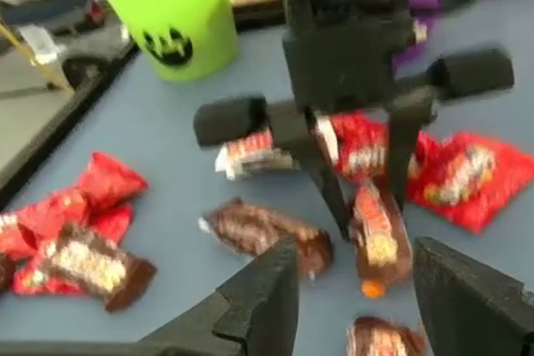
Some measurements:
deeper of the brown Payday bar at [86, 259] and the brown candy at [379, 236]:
the brown Payday bar
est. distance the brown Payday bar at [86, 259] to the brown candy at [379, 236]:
20.5 centimeters
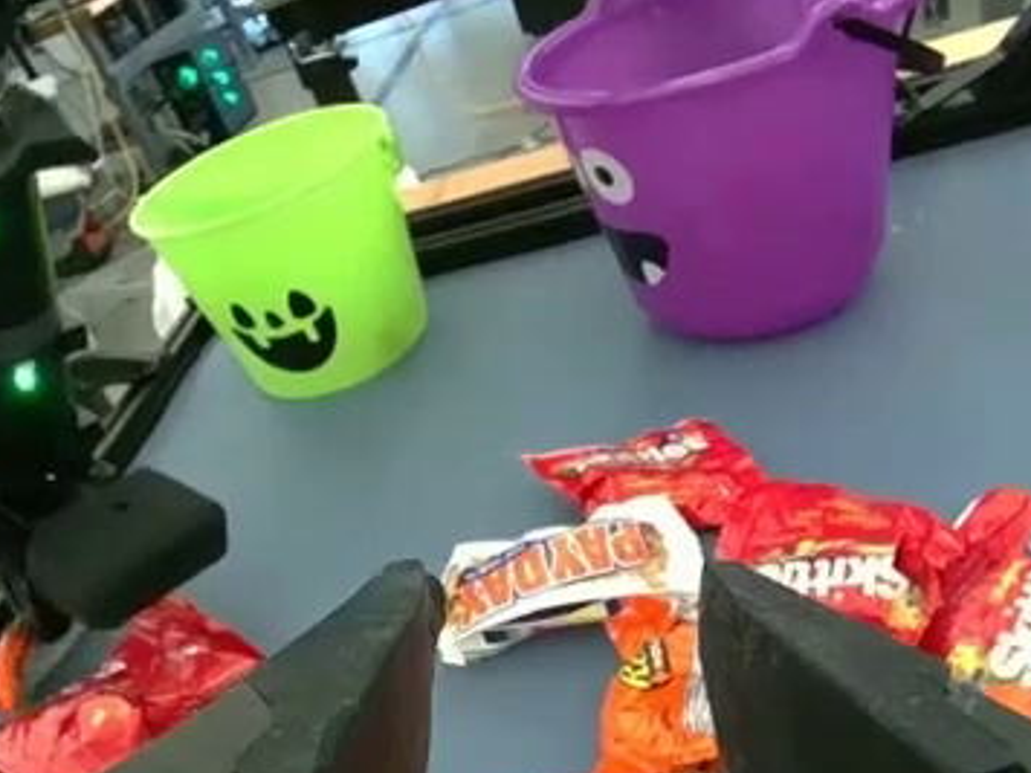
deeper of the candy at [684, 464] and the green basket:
the green basket
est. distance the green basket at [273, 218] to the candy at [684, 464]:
22.7 centimeters
